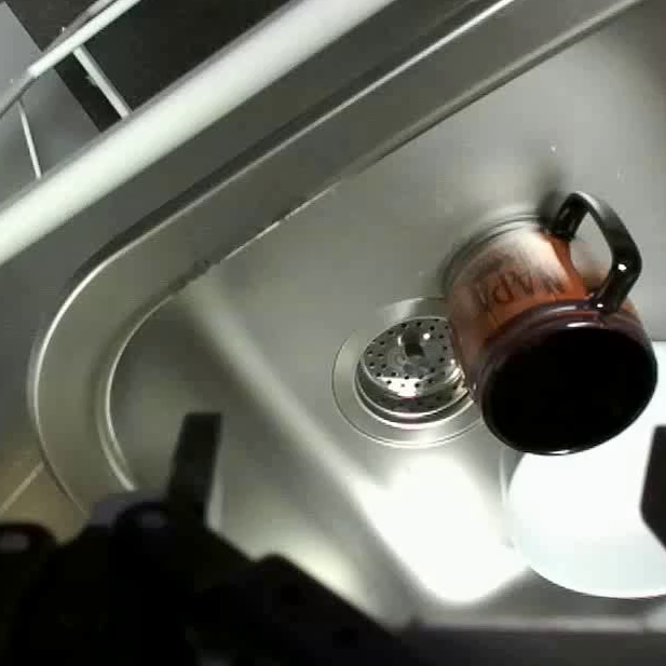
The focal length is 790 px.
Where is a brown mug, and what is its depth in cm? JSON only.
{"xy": [553, 347], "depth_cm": 39.0}
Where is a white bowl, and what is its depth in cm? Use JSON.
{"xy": [587, 543], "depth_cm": 53.4}
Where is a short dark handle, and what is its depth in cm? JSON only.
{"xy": [625, 268], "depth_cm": 37.7}
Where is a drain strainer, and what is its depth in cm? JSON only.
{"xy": [409, 379], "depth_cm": 49.6}
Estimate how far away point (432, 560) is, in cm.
57.3
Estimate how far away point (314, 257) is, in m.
0.441
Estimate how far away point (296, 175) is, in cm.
27.4
